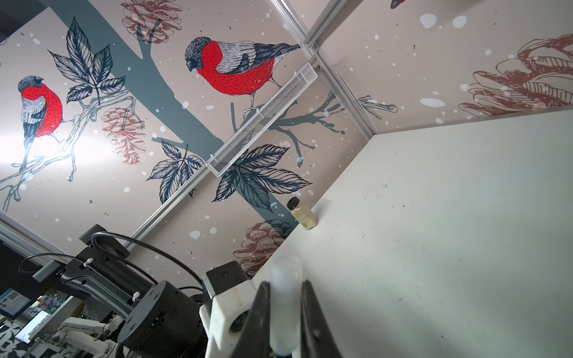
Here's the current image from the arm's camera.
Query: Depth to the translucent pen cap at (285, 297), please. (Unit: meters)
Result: 0.088 m
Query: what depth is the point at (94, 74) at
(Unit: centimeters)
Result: 59.0 cm
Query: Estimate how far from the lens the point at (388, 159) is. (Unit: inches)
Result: 24.2 in
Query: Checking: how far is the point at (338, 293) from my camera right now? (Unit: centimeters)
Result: 41.7 cm
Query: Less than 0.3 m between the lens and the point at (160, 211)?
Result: no
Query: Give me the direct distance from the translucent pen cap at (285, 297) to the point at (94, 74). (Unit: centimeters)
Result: 82.2 cm
